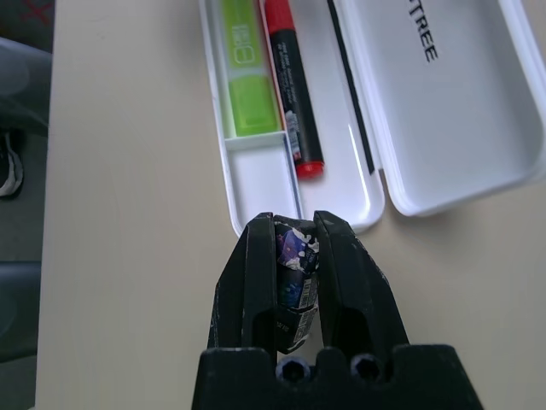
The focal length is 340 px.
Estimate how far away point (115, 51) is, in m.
0.22
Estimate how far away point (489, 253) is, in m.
0.20
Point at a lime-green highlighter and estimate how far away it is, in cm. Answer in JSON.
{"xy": [254, 107], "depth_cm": 19.6}
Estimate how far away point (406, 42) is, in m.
0.17
